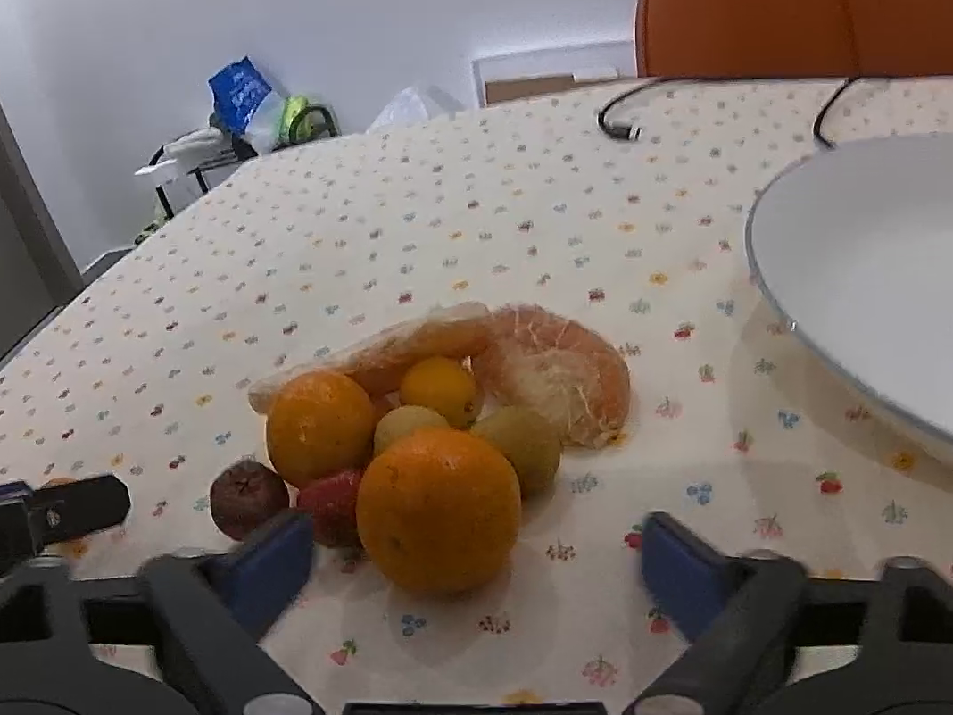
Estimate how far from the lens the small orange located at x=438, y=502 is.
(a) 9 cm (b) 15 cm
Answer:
b
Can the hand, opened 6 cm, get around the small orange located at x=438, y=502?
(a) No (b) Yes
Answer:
b
